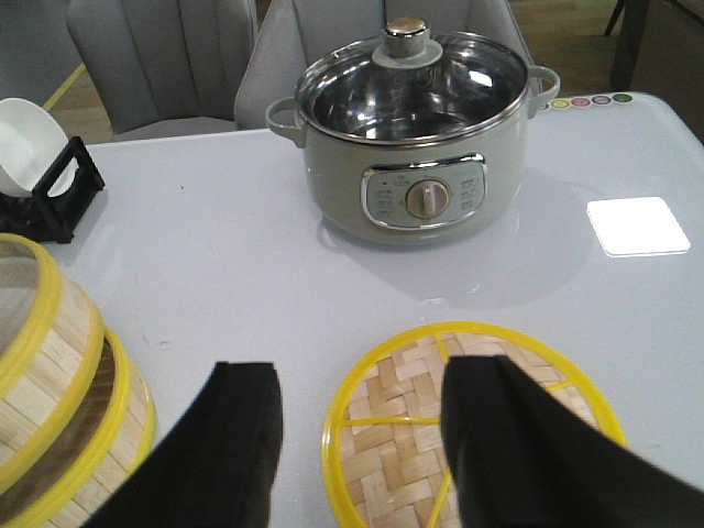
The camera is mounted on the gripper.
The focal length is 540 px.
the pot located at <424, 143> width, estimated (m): 0.25
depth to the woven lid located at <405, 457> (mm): 385
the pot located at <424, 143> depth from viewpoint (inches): 19
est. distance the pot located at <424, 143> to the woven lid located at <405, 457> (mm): 262
